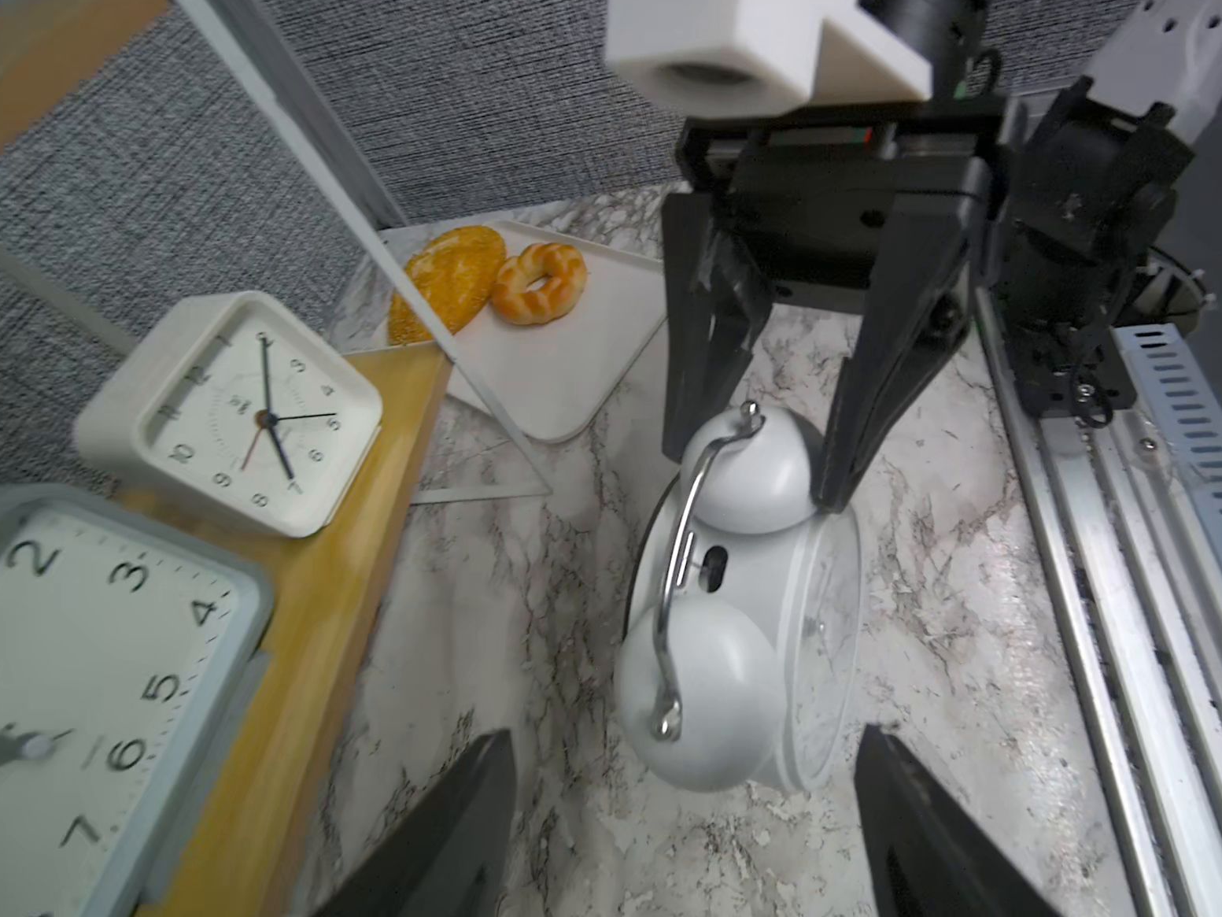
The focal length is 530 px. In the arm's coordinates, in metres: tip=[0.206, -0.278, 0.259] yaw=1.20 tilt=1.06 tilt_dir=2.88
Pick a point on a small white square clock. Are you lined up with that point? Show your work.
Small white square clock: pixel (235, 416)
Going straight down, the gripper lands at: (711, 778)
Gap right in the image ≈ -0.200 m
Gap up in the image ≈ 0.130 m
Image right, in the arm's axes = (cos(yaw), sin(yaw)) = (cos(1.20), sin(1.20)) = (0.362, 0.932)
Image up, in the arm's axes = (-sin(yaw), cos(yaw)) = (-0.932, 0.362)
Move = gap right × image right + gap up × image up = -0.200 × (0.362, 0.932) + 0.130 × (-0.932, 0.362) = (-0.194, -0.139) m
Target = tip + move = (0.206, -0.278) + (-0.194, -0.139) = (0.012, -0.417) m
Distance to move = √((-0.194)² + (-0.139)²) = 0.239 m
Lined up (within 0.02 m)? 0.239 ≥ 0.02, so no
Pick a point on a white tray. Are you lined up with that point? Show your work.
White tray: pixel (555, 367)
Going straight down, the gripper lands at: (711, 778)
Gap right in the image ≈ -0.163 m
Gap up in the image ≈ 0.337 m
Image right, in the arm's axes = (cos(yaw), sin(yaw)) = (cos(1.20), sin(1.20)) = (0.362, 0.932)
Image up, in the arm's axes = (-sin(yaw), cos(yaw)) = (-0.932, 0.362)
Move = gap right × image right + gap up × image up = -0.163 × (0.362, 0.932) + 0.337 × (-0.932, 0.362) = (-0.373, -0.030) m
Target = tip + move = (0.206, -0.278) + (-0.373, -0.030) = (-0.167, -0.308) m
Distance to move = √((-0.373)² + (-0.030)²) = 0.374 m
Lined up (within 0.02 m)? 0.374 ≥ 0.02, so no
